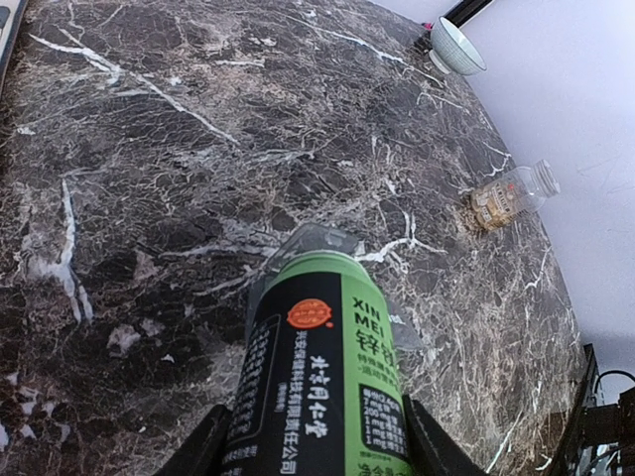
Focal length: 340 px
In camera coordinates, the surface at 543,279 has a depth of 412 mm.
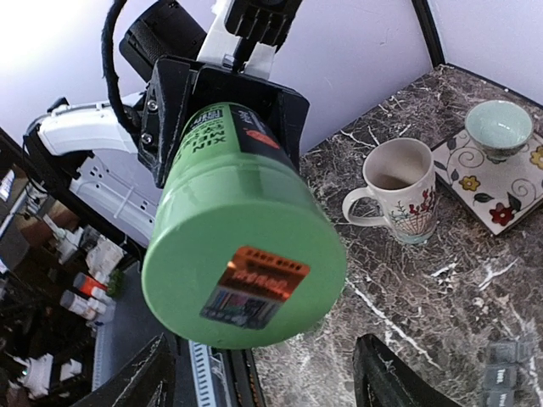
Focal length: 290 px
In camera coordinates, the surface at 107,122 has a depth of 292 mm.
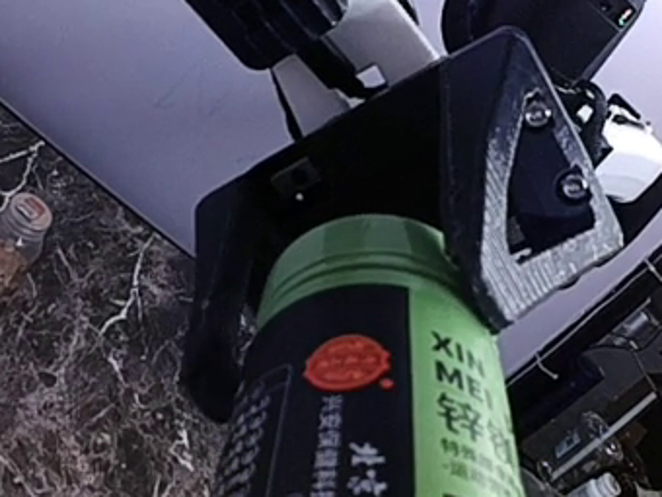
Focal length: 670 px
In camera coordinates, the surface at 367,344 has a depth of 100 mm.
